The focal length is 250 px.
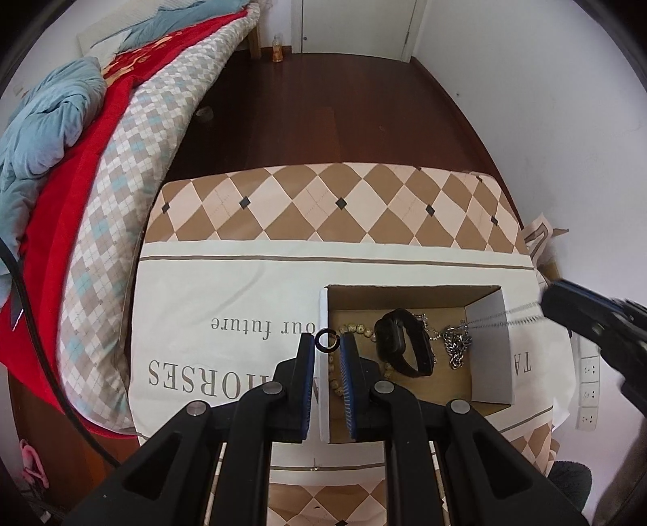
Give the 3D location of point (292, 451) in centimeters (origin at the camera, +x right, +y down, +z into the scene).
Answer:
(-3.2, 17.6, 19.9)

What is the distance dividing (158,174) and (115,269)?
19.6cm

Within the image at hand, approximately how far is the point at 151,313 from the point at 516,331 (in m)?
0.462

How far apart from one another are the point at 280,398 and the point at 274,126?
1.151 m

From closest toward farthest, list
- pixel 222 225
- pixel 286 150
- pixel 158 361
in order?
pixel 158 361 → pixel 222 225 → pixel 286 150

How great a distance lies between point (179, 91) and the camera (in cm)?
40.4

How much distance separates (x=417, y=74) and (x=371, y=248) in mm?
1900

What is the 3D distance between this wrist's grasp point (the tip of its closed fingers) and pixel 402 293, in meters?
0.102

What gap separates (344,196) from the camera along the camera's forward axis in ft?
0.982

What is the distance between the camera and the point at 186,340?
229 millimetres

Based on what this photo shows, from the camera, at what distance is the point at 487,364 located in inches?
8.17

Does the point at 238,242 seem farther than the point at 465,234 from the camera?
No

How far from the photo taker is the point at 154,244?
26.4cm

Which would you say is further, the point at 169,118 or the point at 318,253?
the point at 169,118

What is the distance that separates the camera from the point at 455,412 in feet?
0.205

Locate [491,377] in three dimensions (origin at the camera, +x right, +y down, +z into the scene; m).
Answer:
(0.170, 0.106, 0.196)

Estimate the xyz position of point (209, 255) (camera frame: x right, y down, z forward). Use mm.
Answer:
(-133, -22, 264)

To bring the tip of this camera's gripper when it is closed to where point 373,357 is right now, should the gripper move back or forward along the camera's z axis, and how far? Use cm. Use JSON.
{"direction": "forward", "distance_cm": 10.5}

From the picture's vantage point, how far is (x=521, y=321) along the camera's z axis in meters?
0.258

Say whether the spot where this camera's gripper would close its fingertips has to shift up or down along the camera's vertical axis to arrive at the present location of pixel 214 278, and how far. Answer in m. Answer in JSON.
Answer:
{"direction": "up", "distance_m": 0.030}

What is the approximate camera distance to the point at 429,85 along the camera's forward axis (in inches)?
49.02

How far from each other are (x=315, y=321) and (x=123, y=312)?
29.0 centimetres

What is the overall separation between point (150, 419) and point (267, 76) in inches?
66.84

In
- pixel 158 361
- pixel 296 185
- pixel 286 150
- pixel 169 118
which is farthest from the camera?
pixel 286 150

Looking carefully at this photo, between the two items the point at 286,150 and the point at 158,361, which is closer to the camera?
the point at 158,361

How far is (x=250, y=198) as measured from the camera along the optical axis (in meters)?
0.291

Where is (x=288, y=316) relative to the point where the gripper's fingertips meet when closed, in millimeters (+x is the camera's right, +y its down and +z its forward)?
(-37, 8, 116)
